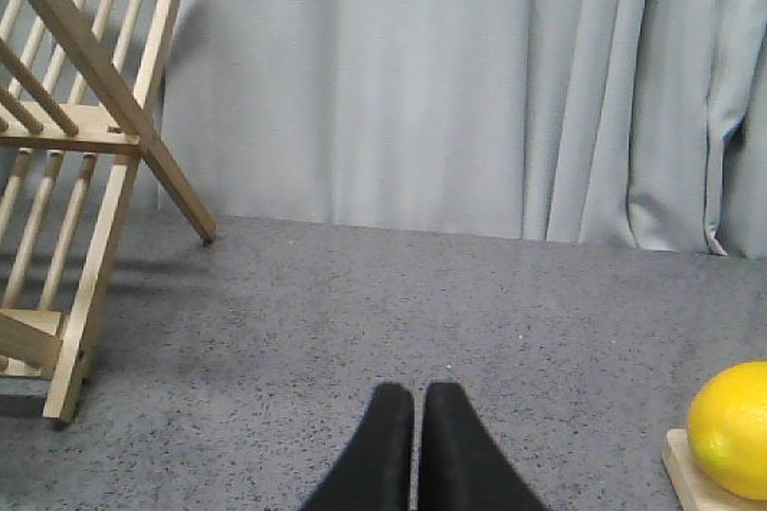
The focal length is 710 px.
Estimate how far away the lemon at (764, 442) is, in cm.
35.5
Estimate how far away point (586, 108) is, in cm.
67.0
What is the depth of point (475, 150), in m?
0.697
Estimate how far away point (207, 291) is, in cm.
57.9
